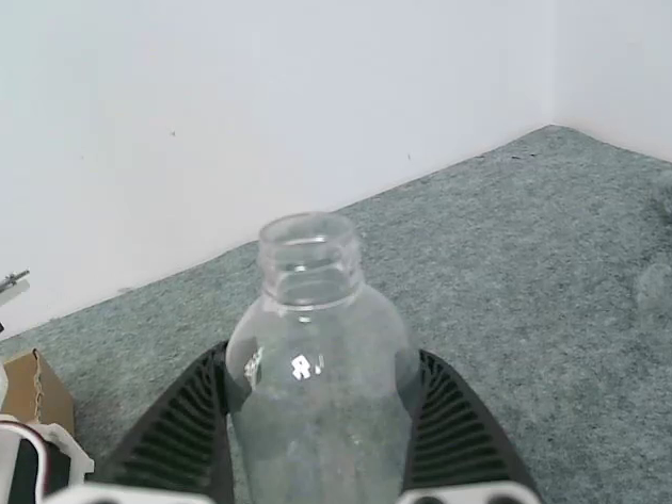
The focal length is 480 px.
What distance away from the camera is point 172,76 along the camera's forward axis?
0.49 meters

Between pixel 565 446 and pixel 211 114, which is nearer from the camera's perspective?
pixel 565 446

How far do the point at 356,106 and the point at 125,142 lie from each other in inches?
10.23

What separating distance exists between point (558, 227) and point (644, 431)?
0.23 m

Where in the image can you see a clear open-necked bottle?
[314,351]

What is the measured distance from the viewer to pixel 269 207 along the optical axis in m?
0.59

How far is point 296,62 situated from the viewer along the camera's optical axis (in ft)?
1.74

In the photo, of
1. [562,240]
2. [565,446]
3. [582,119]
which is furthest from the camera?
[582,119]

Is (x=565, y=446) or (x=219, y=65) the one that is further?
(x=219, y=65)

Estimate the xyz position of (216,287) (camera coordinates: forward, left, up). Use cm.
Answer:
(49.7, 12.3, -3.6)

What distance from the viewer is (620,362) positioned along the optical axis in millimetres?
328

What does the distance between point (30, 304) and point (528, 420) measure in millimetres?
497

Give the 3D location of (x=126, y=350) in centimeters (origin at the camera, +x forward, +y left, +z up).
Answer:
(45.1, 19.4, -9.1)

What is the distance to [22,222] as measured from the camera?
47.8 centimetres

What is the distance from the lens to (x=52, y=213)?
0.49m

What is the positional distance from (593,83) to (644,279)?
1.063 ft

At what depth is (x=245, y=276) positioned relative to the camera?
50.1 centimetres

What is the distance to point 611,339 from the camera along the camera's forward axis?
13.60 inches
